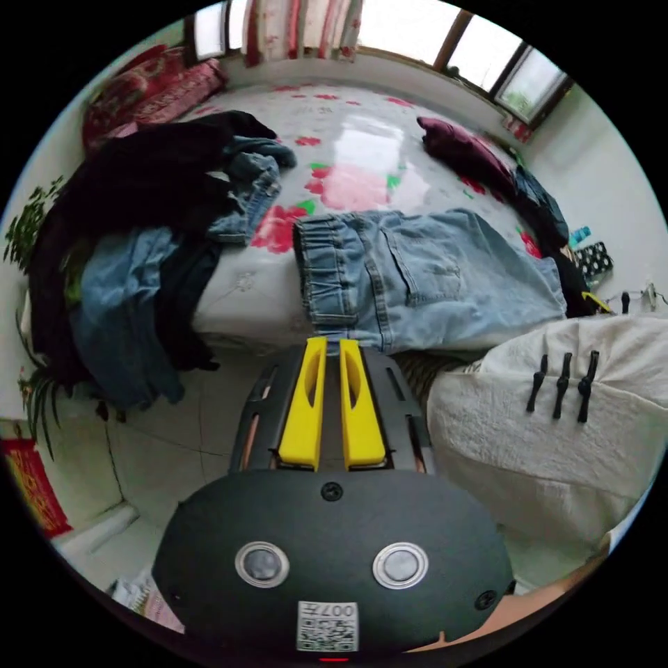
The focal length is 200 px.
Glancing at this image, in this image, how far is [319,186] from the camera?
350mm

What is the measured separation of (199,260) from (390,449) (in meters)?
0.360

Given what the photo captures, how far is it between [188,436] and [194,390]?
0.974 feet

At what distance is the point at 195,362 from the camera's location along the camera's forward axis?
0.410 metres

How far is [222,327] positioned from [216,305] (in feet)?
0.122

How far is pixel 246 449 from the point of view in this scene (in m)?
0.061

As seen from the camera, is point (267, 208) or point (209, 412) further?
point (209, 412)

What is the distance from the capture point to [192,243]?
0.254 meters

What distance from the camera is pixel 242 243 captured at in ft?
0.981

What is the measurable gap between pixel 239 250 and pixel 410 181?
0.461 m

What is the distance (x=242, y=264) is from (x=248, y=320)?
0.096m

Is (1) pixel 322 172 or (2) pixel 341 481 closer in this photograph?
(2) pixel 341 481

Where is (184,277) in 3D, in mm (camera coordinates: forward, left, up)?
(253, 245, 101)

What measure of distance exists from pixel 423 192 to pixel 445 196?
0.082 m

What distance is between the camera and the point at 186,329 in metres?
0.287

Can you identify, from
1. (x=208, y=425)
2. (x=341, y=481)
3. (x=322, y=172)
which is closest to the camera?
(x=341, y=481)

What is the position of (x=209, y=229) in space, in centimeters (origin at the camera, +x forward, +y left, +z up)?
(26.1, 21.6, 18.9)

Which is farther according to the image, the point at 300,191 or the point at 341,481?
the point at 300,191

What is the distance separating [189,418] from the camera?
922mm

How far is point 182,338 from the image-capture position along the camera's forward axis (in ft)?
0.988

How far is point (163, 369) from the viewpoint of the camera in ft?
0.972

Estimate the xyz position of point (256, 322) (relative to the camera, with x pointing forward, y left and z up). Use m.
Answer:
(0.293, 0.125, 0.028)

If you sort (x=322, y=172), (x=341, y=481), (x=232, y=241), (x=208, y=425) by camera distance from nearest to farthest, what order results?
(x=341, y=481) < (x=232, y=241) < (x=322, y=172) < (x=208, y=425)
